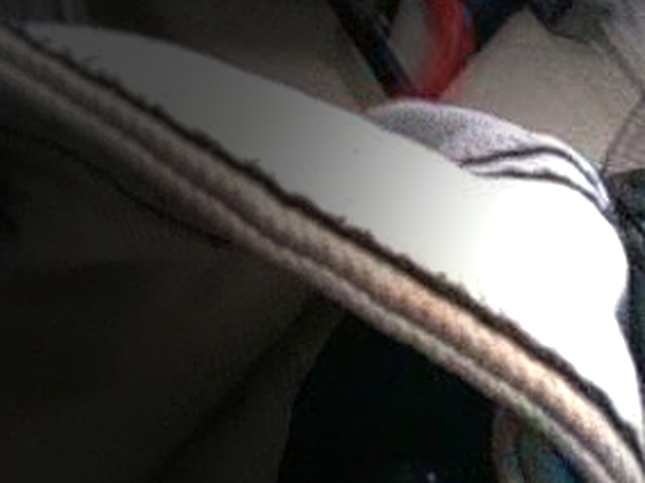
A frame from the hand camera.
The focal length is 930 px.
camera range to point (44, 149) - 7 centimetres
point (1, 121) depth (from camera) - 7 centimetres
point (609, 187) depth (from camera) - 8 centimetres
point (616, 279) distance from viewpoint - 7 centimetres
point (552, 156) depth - 8 centimetres
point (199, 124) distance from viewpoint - 6 centimetres
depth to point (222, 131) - 6 centimetres
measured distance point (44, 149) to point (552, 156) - 4 centimetres
